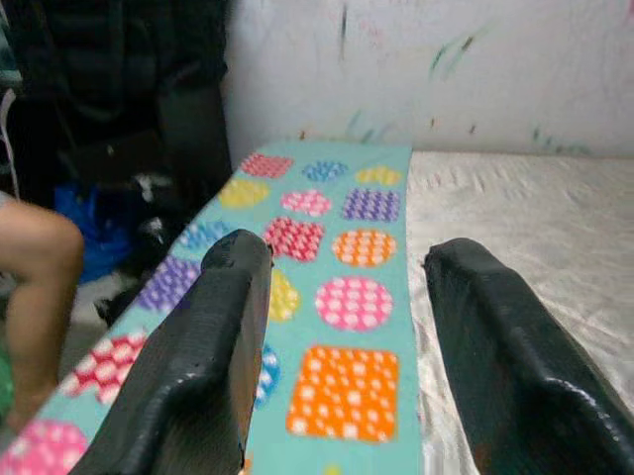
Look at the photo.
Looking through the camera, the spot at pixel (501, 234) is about 83 cm away.
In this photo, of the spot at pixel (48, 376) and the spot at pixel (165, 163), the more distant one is the spot at pixel (165, 163).
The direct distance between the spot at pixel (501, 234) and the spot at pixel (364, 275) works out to 32 cm.
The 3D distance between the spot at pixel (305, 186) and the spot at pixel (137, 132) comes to 44 cm.
